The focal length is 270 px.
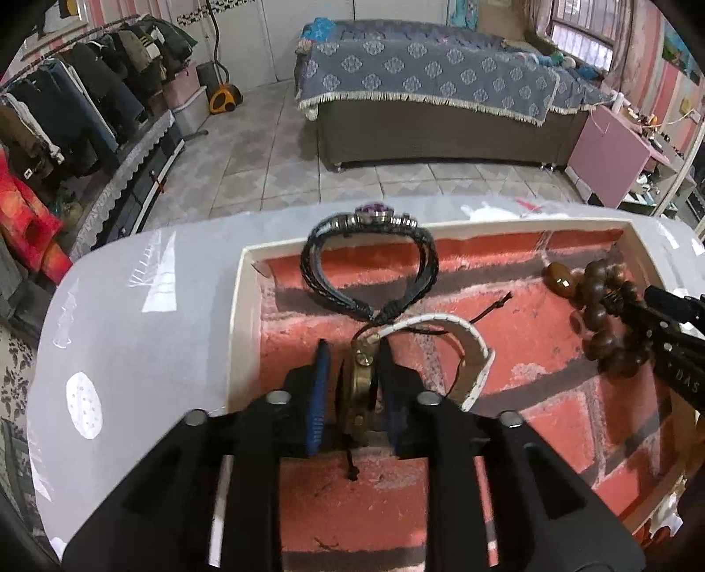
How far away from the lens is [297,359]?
14.6 centimetres

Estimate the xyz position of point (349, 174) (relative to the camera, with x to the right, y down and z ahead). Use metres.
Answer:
(-0.013, -0.567, 1.388)

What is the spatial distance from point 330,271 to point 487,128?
1480mm

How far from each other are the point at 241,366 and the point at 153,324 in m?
0.09

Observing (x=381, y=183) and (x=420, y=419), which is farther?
(x=381, y=183)

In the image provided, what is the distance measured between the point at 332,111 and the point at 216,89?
1.97 meters

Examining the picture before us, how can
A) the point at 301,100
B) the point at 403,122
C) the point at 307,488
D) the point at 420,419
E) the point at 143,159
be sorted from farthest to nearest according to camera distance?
the point at 143,159
the point at 403,122
the point at 301,100
the point at 307,488
the point at 420,419

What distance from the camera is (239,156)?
1596 mm

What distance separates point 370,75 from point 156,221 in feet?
4.71

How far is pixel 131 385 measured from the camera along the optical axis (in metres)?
0.13

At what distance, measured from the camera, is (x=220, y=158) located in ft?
5.30

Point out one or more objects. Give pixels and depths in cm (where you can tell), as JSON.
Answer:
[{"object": "white strap", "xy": [467, 348], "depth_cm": 12.6}, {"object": "clothes rack", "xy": [66, 110]}, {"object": "gold watch", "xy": [359, 387], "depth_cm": 9.9}, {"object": "black braided bracelet", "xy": [370, 264]}, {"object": "pink cabinet", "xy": [613, 154]}, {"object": "shallow white box", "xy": [247, 282], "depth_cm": 14.7}]

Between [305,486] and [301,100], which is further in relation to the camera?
[301,100]

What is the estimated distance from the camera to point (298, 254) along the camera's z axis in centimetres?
15.4

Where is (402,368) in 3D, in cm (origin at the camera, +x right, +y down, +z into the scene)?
(1.9, 3.3, 9.7)

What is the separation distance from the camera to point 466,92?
97.4 cm

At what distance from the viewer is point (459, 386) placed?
125 mm

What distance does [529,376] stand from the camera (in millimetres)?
129
